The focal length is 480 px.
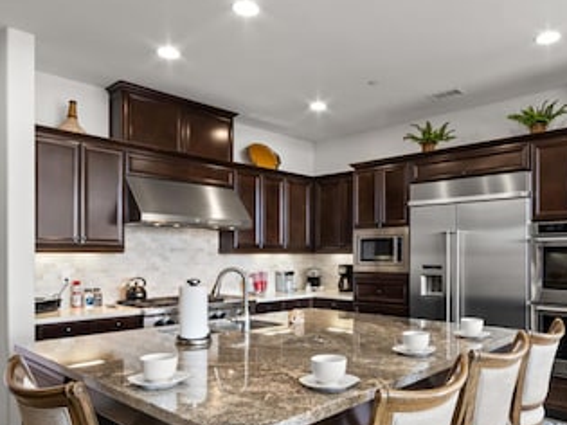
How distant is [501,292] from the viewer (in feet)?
12.2

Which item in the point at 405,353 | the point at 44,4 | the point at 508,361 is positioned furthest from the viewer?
the point at 44,4

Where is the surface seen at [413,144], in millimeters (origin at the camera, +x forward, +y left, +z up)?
(5319, -1490, 744)

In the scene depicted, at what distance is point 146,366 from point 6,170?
2427 millimetres

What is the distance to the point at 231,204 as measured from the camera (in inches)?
193

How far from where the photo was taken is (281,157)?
6074 mm

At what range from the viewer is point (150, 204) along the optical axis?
14.0 feet

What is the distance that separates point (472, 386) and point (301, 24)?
2.52 meters

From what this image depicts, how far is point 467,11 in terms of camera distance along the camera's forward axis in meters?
2.91

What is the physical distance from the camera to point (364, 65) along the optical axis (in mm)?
3798

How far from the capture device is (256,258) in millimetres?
5739

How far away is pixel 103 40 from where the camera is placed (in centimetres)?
360

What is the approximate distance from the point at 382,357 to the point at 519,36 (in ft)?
8.21

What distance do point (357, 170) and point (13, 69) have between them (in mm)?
3036

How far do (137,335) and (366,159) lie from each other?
3.90 m

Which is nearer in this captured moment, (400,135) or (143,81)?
(143,81)

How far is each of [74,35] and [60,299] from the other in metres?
2.00

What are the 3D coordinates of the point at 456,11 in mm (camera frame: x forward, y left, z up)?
(2919, -1071, 1212)

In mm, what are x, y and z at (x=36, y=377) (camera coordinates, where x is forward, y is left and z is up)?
(2196, 1065, -737)

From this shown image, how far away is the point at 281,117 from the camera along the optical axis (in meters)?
5.32

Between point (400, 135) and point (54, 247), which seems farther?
point (400, 135)

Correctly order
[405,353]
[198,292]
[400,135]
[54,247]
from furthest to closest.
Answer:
[400,135]
[54,247]
[198,292]
[405,353]
